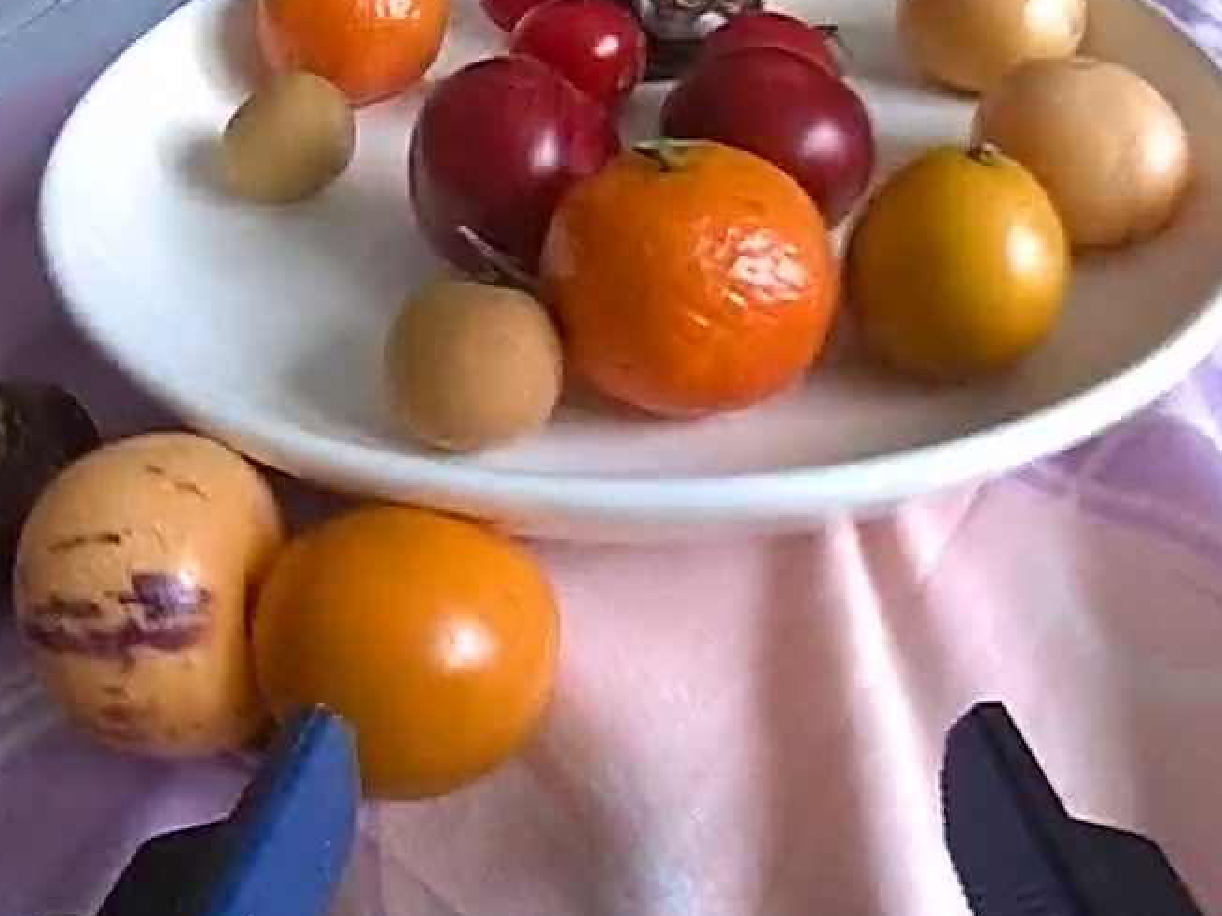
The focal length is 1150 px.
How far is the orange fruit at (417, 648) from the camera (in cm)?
14.6
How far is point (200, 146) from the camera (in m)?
0.254
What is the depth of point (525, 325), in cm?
17.5
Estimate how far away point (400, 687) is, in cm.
13.4
